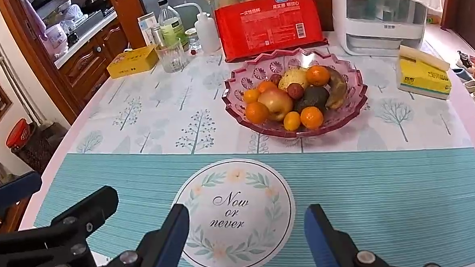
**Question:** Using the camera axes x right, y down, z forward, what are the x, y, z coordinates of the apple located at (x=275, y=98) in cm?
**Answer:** 5.4, -8.3, 44.1

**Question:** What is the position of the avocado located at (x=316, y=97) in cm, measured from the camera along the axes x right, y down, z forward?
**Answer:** 13.0, -8.8, 43.9

